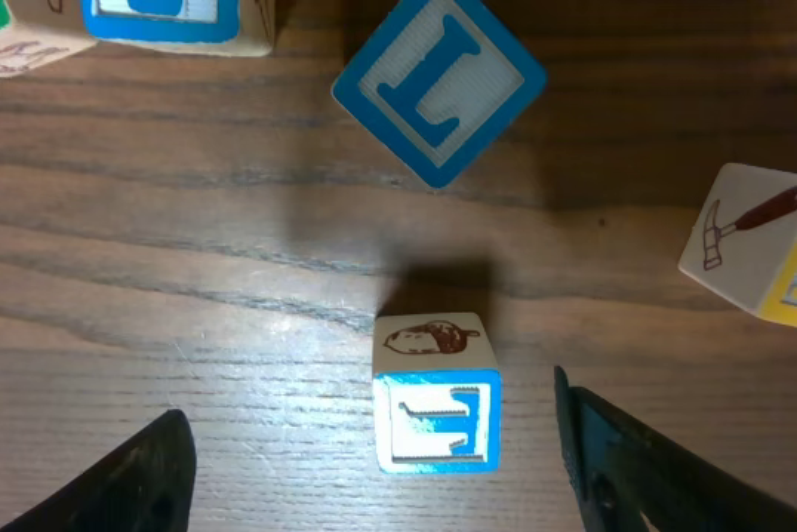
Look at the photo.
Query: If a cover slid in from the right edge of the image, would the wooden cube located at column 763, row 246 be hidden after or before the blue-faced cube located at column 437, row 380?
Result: Before.
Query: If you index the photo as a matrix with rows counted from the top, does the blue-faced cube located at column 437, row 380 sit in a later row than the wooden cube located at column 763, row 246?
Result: Yes.
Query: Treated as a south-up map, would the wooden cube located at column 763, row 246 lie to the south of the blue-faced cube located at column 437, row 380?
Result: Yes.
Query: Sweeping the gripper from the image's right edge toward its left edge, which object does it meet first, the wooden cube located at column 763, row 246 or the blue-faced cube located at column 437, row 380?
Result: The wooden cube.
